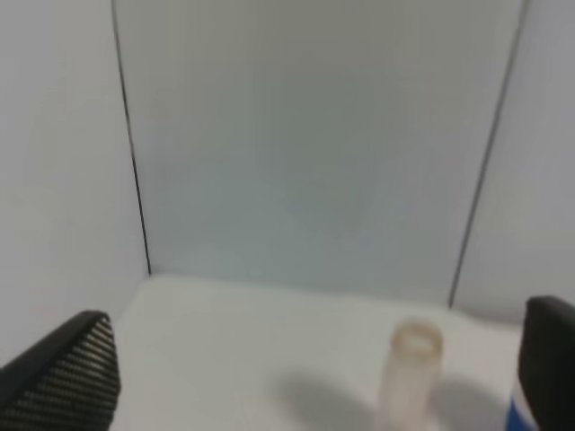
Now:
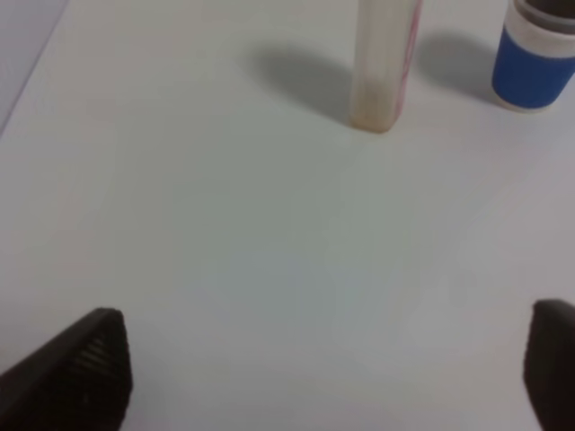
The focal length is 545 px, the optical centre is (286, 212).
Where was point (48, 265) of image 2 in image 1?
out of view
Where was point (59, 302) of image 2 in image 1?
out of view
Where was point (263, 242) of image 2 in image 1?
out of view
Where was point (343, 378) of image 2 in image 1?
out of view
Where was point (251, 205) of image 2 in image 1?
out of view
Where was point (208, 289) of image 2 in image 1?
out of view
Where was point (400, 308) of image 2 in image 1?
out of view
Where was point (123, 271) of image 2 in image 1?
out of view
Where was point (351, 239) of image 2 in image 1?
out of view
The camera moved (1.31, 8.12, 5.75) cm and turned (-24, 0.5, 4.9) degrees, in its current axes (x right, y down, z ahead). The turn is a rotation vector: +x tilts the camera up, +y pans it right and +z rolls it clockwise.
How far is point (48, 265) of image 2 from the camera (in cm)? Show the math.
Match in image 1: out of view, so can't triangulate
Estimated depth ≈ 37.6 cm
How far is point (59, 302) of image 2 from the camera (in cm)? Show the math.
Match in image 1: out of view, so can't triangulate
Estimated depth ≈ 35.8 cm
